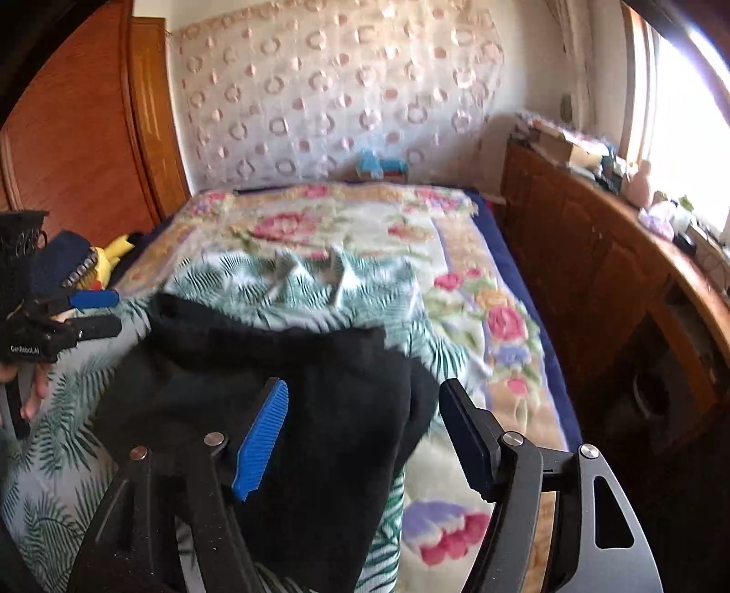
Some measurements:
- Which has the larger depth value, the spot at (154, 145) or the spot at (599, 409)?
- The spot at (154, 145), I'd say.
- Can you tell if the spot at (279, 217) is more than 58 centimetres away from the camera? Answer yes or no.
- yes
- What is the distance between the camera and the spot at (206, 217)?
- Somewhere near 108.6 centimetres.
- Estimate how far from the lens the spot at (387, 243) is.
- Around 88.8 centimetres.
- What is the distance between the camera and the spot at (357, 75)?
- It's about 127.7 centimetres away.
- What distance separates the spot at (367, 208) from the camera?
- It's about 106.9 centimetres away.
- From the spot at (279, 217), how far is the spot at (387, 243)?
- Roughly 46.3 centimetres.
